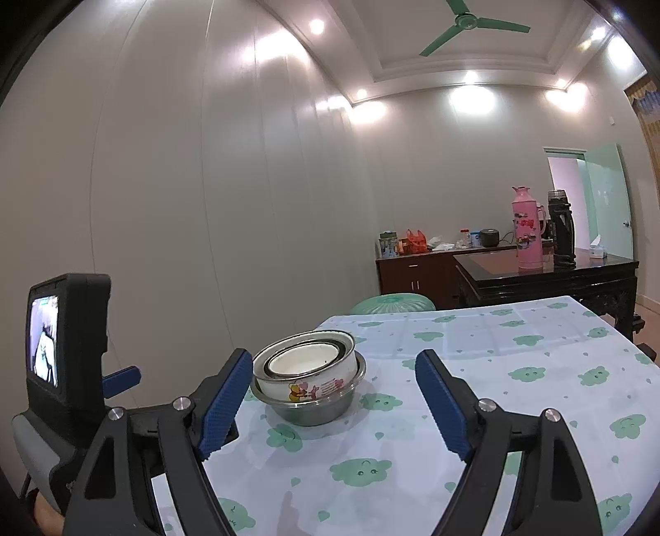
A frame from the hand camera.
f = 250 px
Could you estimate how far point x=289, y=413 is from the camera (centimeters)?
The depth is 31.4 cm.

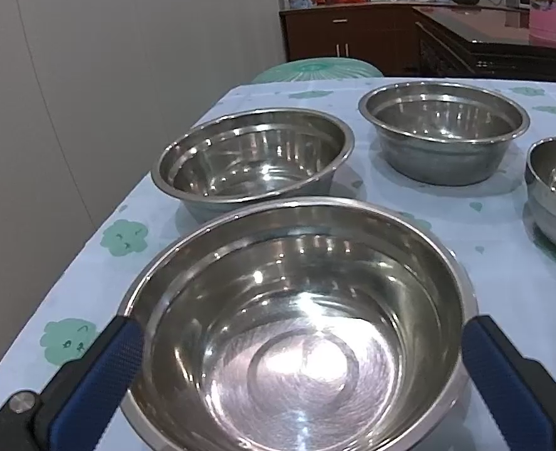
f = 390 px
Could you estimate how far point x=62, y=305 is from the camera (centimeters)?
The depth is 27.8 cm.

